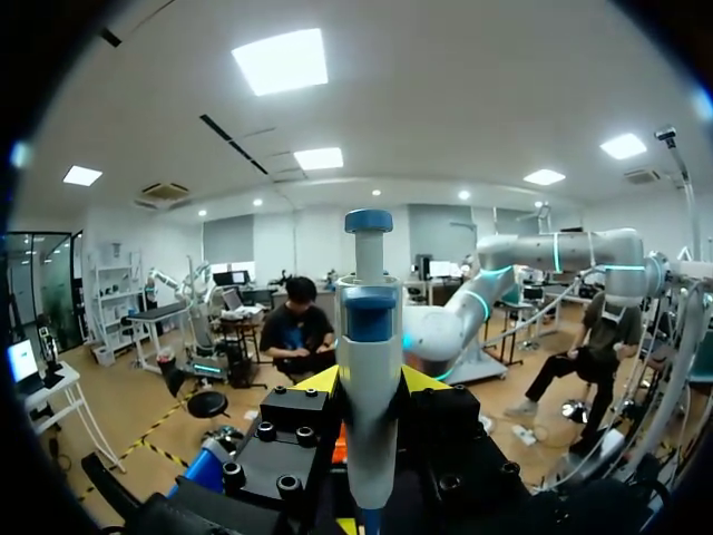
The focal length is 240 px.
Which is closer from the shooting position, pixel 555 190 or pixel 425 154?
pixel 425 154

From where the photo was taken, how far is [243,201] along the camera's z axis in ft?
12.802

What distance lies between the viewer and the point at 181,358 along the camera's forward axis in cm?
227.5

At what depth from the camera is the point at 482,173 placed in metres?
3.369

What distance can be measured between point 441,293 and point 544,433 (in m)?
4.299

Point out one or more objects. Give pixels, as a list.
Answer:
- pipette (368, 336)

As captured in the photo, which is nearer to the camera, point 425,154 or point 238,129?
point 238,129

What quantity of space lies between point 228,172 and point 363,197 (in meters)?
2.805

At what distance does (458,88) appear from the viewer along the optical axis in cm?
139.3

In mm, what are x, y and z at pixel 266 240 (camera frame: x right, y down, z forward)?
(-2362, -906, 5134)

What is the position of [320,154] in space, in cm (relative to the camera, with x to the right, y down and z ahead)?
(-59.7, -156.0, 263.3)

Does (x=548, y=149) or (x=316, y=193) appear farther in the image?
(x=316, y=193)

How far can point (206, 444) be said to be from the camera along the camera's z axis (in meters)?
0.192

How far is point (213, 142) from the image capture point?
6.031 ft

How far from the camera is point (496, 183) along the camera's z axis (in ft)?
12.400

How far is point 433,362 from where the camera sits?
13.34 inches

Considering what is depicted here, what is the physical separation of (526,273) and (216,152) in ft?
19.741

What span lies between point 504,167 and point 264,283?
5.414 meters
